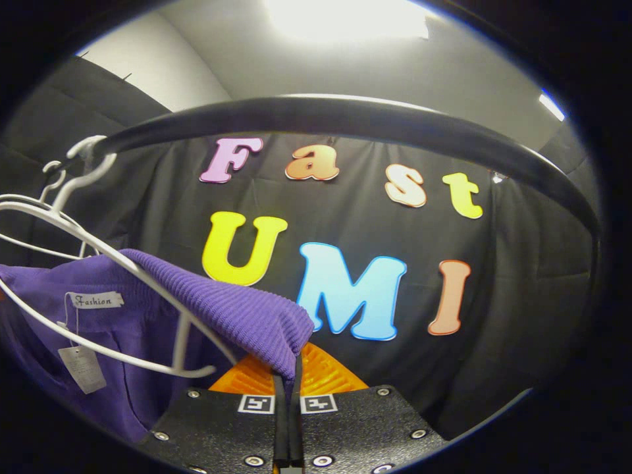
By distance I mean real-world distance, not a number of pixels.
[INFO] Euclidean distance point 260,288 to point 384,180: 66.3 cm
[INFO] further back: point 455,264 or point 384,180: Point 384,180
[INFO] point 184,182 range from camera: 84.2 cm
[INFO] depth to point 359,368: 54.6 cm
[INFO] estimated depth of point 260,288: 64.9 cm
